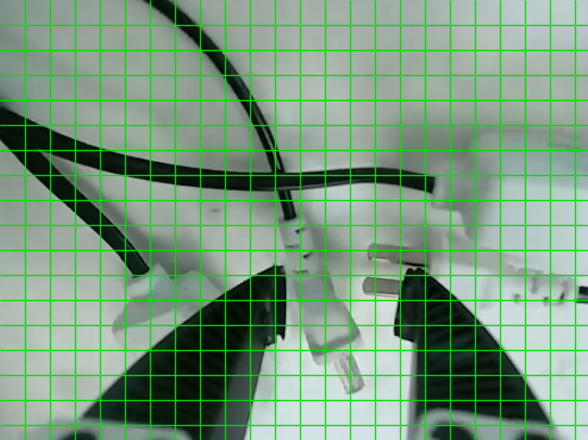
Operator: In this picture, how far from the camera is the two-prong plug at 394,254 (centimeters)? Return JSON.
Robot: {"answer_cm": 13.9}
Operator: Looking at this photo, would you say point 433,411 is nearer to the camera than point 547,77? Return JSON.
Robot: {"answer": true}
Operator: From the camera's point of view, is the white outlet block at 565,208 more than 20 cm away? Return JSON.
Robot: {"answer": false}
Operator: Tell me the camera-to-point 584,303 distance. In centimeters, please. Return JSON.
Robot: {"answer_cm": 13.5}
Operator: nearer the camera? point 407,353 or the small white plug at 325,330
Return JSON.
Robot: {"answer": "small white plug at 325,330"}
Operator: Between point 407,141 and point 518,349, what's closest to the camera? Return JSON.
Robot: {"answer": "point 407,141"}
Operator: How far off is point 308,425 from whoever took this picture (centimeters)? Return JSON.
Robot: {"answer_cm": 17.6}
